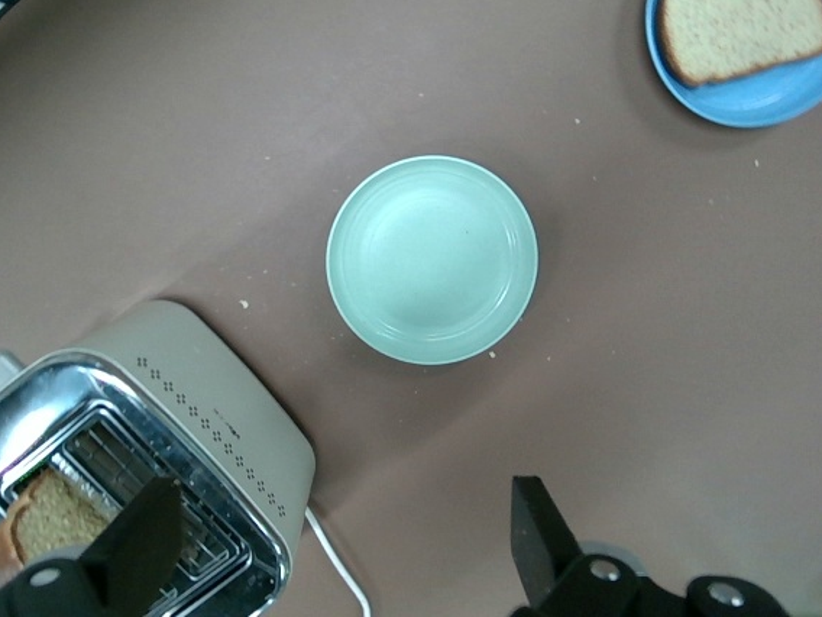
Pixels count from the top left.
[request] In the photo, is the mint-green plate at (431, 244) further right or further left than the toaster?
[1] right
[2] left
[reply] 1
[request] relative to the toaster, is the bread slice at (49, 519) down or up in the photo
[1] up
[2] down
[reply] 2
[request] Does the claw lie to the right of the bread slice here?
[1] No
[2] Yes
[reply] 2
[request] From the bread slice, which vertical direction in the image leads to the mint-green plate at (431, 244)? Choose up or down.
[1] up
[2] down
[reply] 1
